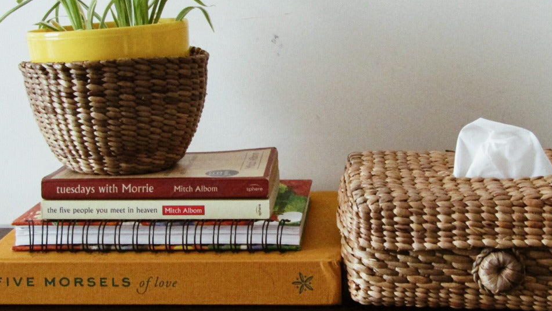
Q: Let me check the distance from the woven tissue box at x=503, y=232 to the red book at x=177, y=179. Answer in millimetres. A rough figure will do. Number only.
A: 277
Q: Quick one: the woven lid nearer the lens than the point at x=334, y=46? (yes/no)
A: yes
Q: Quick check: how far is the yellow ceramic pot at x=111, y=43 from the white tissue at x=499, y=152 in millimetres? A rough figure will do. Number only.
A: 337
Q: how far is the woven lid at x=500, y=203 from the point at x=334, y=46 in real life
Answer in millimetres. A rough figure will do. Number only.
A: 305
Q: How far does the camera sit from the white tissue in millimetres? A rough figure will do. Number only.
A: 909
